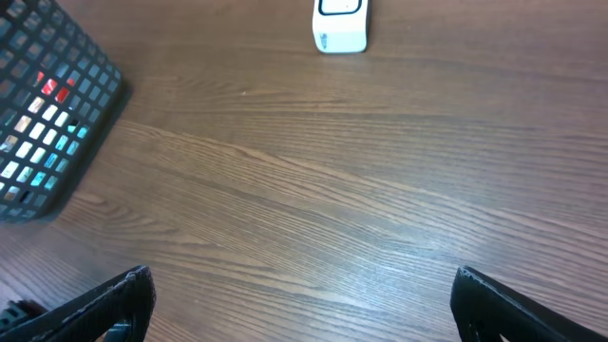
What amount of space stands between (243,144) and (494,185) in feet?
1.23

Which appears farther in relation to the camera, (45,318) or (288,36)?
(288,36)

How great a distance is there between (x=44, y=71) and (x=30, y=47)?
3.8 centimetres

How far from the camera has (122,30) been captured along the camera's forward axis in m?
0.79

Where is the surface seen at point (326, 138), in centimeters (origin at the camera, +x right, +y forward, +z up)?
(4.0, 48.6, 4.9)

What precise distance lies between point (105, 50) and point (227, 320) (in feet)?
2.40

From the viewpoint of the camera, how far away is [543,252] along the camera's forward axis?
345 mm

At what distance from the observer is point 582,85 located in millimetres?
403

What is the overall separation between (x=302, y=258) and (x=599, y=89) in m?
0.45

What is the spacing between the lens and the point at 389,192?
0.42 m

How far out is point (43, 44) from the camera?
0.49 meters

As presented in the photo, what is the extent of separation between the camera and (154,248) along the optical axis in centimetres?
49.9

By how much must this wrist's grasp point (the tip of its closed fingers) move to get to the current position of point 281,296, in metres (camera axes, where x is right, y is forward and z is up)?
(-0.026, 0.316, -0.136)

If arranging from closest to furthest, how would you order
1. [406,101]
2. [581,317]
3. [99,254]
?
[581,317] < [406,101] < [99,254]

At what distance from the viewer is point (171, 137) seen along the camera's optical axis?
0.59 m

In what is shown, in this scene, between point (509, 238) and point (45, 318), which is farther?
point (509, 238)

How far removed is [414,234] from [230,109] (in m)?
0.38

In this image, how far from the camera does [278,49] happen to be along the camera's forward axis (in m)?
0.59

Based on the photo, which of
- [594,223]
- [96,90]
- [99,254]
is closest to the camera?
[594,223]

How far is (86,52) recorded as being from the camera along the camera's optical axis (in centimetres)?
55.4

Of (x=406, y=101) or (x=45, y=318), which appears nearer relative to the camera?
(x=45, y=318)

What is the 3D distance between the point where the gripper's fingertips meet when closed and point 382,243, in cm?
32.9

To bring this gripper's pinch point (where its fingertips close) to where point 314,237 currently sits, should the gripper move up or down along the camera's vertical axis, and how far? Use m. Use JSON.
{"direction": "down", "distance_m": 0.059}

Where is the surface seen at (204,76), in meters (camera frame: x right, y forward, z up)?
(-0.196, 0.626, 0.189)

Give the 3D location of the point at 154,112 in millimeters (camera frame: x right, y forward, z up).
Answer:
(-300, 627, 116)

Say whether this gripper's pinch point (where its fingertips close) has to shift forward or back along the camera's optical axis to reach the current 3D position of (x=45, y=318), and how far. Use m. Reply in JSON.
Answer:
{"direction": "back", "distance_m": 0.033}

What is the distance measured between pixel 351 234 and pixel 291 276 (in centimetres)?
10.0
